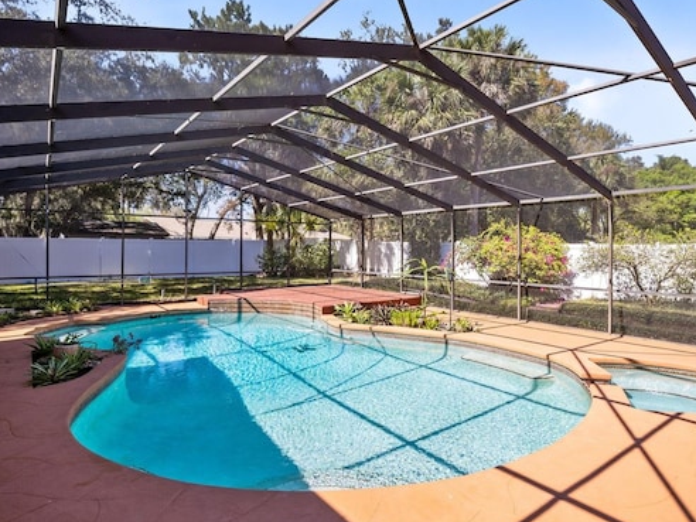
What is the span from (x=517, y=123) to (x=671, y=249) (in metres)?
5.22

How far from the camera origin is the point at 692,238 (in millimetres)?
9096

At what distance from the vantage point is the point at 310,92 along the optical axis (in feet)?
22.6

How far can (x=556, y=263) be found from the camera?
36.4 ft

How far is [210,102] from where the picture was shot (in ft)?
21.4

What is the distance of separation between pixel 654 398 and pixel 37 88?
7978 millimetres

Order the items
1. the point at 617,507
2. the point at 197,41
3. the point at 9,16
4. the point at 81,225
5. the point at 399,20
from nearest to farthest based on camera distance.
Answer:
the point at 617,507 → the point at 9,16 → the point at 197,41 → the point at 399,20 → the point at 81,225

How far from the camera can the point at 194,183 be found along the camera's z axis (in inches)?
954

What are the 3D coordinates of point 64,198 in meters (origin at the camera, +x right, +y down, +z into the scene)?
(-11.70, -2.61, 20.57)

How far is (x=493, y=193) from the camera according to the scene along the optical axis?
9.52m

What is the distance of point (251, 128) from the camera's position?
28.9 ft

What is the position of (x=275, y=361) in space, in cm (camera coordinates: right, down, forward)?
(-121, 169, 819)

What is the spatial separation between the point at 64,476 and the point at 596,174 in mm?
9574

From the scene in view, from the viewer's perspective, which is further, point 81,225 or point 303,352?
point 81,225

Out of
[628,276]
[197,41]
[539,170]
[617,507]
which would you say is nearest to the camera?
[617,507]

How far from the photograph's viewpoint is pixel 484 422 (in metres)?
5.17

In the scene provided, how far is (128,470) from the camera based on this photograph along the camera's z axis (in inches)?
136

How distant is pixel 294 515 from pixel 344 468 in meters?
1.56

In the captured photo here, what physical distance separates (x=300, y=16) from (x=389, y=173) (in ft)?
28.6

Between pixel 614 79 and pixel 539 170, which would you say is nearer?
pixel 614 79

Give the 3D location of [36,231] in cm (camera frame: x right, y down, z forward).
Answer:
(-1377, -135, 2215)

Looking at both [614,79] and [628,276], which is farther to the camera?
[628,276]

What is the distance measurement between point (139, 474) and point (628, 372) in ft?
20.2
